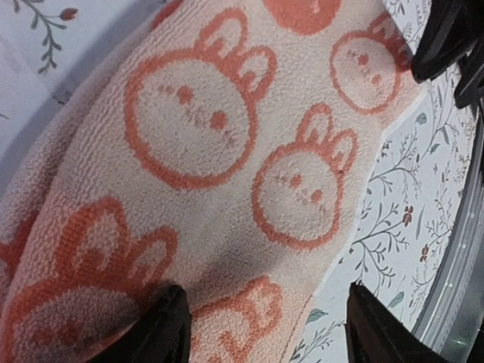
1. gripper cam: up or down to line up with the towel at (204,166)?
Up.
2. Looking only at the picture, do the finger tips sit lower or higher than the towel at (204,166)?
Lower.
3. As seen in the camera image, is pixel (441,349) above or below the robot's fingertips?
Below.
